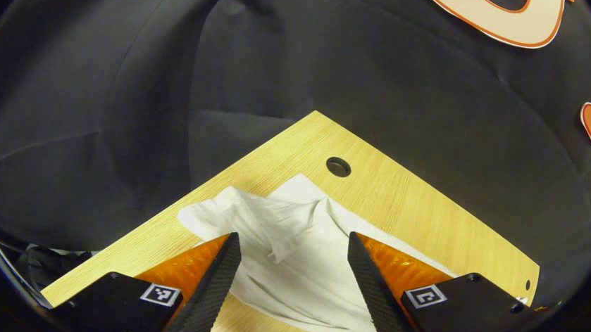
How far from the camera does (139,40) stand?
0.260 meters

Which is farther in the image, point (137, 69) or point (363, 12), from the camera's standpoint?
point (137, 69)

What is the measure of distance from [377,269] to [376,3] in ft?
0.953

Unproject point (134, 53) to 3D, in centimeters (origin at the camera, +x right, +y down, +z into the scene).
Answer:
(-28.8, -21.8, 27.3)

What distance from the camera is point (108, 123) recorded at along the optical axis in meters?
0.343

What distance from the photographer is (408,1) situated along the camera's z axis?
6.31 inches

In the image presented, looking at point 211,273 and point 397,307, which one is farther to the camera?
point 211,273

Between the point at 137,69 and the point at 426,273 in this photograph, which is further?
the point at 137,69

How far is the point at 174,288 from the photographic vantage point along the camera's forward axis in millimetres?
75

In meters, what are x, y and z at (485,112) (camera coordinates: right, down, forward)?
(0.229, -0.066, 0.191)

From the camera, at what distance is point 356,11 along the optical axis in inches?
8.00

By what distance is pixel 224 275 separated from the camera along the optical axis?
0.111m

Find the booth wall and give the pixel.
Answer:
(303, 31)

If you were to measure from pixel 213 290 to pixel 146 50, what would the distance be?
41.2 cm

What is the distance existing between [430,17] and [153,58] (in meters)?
0.425

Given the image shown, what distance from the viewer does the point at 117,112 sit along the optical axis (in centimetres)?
34.2

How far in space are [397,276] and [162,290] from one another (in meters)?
0.108

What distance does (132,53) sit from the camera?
0.272 meters
